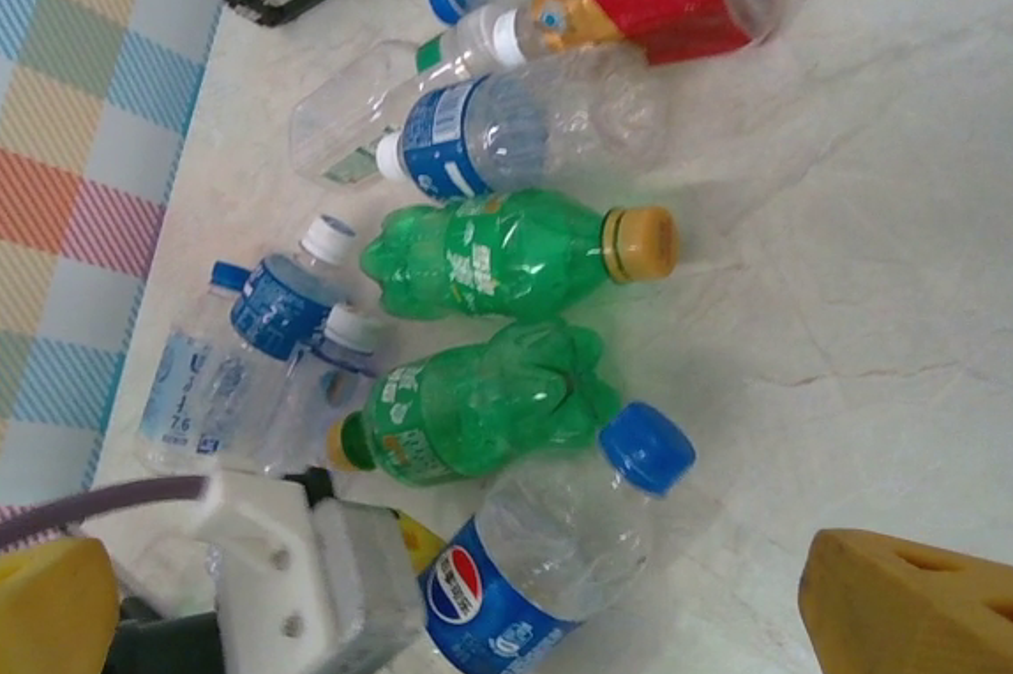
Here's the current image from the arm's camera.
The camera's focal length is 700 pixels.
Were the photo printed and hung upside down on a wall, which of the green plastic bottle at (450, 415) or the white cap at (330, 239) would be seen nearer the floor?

the white cap

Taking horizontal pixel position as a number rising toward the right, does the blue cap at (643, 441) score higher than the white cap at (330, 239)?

yes

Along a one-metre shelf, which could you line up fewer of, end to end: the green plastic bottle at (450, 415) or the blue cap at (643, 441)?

the green plastic bottle

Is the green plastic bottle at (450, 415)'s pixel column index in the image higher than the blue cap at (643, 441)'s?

no

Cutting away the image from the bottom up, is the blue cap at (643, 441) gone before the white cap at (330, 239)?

yes

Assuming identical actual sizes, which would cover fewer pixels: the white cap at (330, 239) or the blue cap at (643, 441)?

the white cap

